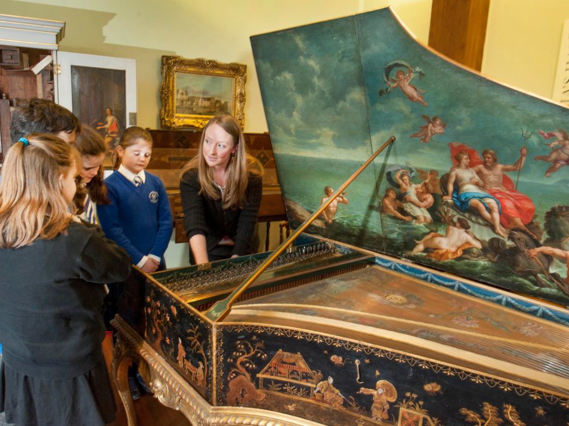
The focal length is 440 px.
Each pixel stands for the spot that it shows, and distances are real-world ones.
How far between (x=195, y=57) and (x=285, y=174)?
2561 mm

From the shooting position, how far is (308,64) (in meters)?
1.95

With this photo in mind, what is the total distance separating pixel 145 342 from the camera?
1.73m

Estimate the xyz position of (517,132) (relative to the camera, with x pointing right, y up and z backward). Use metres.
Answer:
(0.79, 0.27, -1.51)

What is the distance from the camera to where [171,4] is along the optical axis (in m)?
4.23

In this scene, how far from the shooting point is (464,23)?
3770 mm

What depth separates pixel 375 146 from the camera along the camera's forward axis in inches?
77.8

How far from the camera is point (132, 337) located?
1.78 m

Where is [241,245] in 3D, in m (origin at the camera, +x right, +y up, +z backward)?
(-0.23, -0.17, -2.34)

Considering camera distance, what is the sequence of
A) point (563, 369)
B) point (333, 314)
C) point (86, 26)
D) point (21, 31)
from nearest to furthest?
point (563, 369) → point (333, 314) → point (21, 31) → point (86, 26)

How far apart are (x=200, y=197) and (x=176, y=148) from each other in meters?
1.85

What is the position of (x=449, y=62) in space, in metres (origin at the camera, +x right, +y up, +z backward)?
(0.57, 0.52, -1.55)

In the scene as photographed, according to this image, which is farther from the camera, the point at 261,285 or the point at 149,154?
the point at 149,154

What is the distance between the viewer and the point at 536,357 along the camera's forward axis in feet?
4.55

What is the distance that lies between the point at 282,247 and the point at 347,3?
4.44 metres

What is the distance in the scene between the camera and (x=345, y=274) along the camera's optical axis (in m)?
2.08

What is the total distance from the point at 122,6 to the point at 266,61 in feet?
8.59

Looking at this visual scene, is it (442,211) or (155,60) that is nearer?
(442,211)

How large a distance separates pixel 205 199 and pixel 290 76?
755 mm

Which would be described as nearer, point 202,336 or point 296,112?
point 202,336

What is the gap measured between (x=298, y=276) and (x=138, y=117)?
3.05 metres

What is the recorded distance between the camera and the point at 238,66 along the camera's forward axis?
4582 millimetres

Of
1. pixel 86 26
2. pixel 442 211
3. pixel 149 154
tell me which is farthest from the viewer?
pixel 86 26
